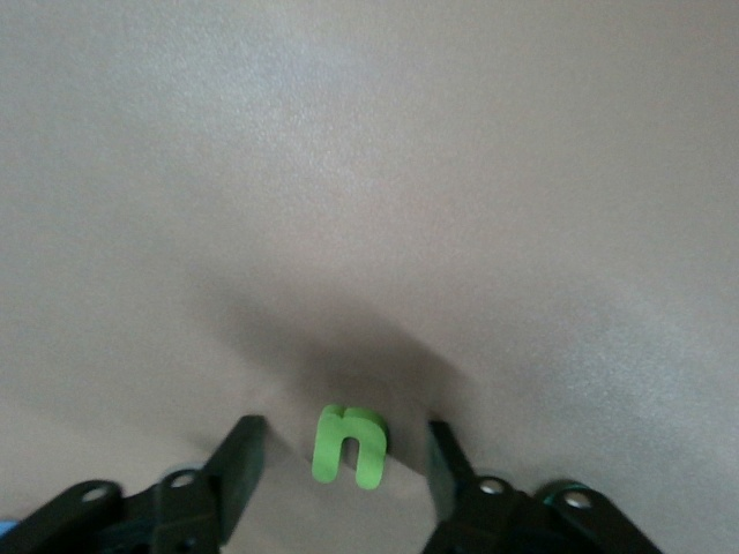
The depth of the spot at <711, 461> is 150 millimetres.
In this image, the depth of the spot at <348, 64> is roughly 137 millimetres.
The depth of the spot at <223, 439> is 153 millimetres.
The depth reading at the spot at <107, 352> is 150 millimetres.
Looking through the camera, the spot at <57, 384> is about 152 millimetres away.
